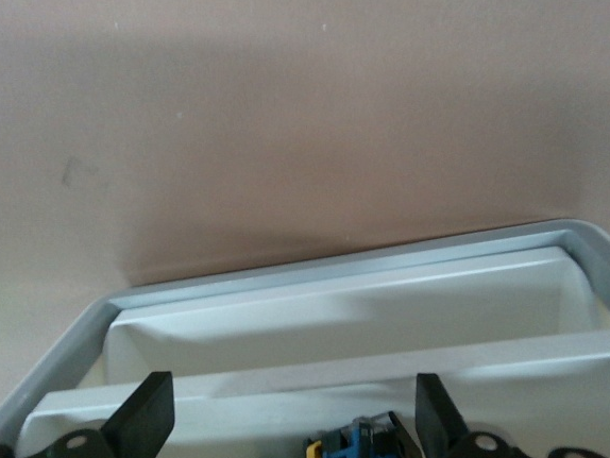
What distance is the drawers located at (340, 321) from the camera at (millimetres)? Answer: The depth is 223 mm.
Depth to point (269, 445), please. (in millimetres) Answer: The depth is 181 mm.
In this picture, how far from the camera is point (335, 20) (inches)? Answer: Roughly 6.9 in.
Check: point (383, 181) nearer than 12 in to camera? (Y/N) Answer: Y
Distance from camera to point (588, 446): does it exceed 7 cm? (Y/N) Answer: Y
